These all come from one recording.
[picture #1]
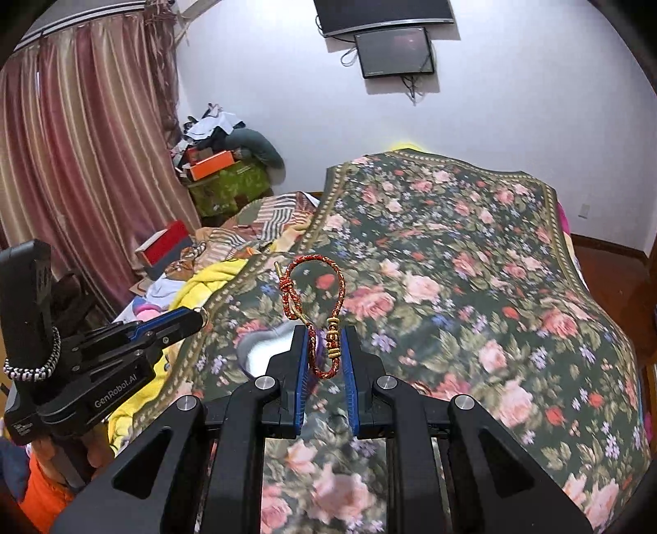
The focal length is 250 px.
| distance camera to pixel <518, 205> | 54cm |
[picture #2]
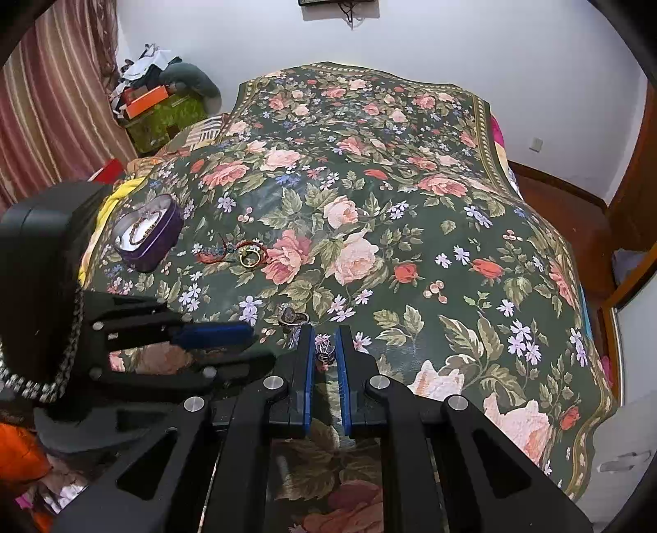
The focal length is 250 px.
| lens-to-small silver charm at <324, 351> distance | 13cm |
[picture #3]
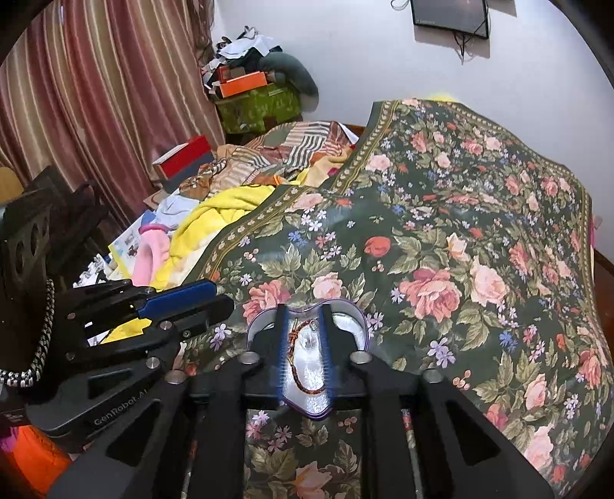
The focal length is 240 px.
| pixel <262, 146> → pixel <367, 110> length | 82cm |
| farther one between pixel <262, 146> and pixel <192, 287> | pixel <262, 146> |
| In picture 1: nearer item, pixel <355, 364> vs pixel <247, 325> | pixel <355, 364> |
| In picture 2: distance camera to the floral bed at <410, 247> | 17cm |
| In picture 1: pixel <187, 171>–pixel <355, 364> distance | 181cm |
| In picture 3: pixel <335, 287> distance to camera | 24cm |
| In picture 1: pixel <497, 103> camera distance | 88cm |
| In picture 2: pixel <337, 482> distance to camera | 9cm |
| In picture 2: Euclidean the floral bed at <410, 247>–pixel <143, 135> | 190cm |
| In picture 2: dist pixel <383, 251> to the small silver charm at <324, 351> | 9cm |
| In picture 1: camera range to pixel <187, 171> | 147cm |
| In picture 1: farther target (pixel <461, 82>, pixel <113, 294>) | pixel <113, 294> |
